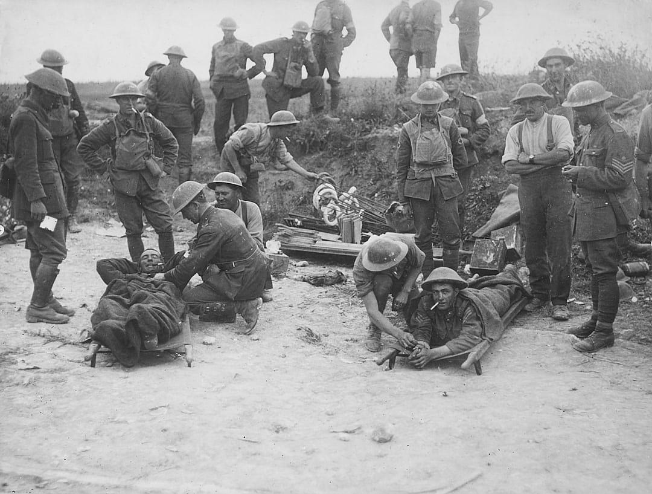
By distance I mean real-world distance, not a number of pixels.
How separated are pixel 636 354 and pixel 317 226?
5.34 meters

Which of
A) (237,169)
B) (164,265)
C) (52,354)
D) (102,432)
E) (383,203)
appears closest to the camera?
(102,432)

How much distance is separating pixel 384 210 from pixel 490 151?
1978 millimetres

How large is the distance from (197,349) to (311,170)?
6.42m

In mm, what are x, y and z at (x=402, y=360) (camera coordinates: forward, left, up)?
(5512, -659, -972)

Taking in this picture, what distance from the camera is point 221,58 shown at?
1088 cm

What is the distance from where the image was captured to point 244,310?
20.6ft

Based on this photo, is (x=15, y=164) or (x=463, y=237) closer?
(x=15, y=164)

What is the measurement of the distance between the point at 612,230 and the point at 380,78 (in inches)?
378

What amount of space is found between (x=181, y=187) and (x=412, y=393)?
9.31 feet

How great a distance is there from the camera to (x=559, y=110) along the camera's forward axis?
839cm

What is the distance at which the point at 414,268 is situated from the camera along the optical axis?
5.87 m

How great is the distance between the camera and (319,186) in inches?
390

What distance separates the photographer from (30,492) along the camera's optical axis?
3.36 metres

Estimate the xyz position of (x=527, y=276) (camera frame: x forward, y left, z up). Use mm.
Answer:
(7691, -2413, -353)

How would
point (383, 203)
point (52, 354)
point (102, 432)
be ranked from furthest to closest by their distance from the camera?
1. point (383, 203)
2. point (52, 354)
3. point (102, 432)

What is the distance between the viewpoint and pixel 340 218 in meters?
9.19

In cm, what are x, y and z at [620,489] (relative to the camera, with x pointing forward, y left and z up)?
(324, -149, -122)

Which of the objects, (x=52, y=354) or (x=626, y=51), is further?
(x=626, y=51)

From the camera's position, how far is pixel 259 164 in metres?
8.45

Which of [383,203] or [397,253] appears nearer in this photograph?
[397,253]

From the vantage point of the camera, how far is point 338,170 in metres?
11.5

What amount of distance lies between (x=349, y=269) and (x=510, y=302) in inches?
107
